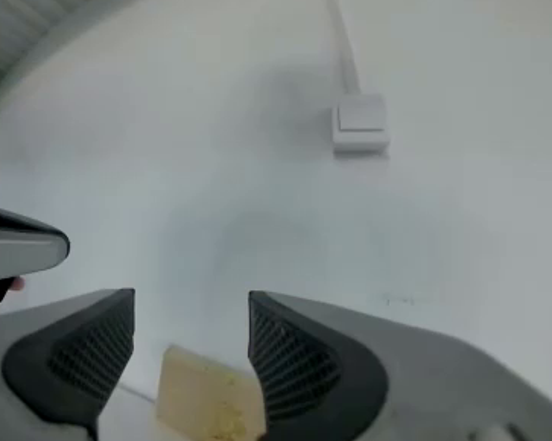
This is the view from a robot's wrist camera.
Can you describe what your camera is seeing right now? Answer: My two gripper fingers with black textured pads are in front of a plain white surface, with a square white switch above and a pale yellowish object below.
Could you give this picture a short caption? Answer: A robot gripper faces a white wall with a light switch.
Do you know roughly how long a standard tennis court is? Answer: About 24 metres (78 feet)
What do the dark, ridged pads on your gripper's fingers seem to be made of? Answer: Black rubber or soft plastic
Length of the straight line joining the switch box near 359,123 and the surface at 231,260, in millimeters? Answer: 310 millimeters
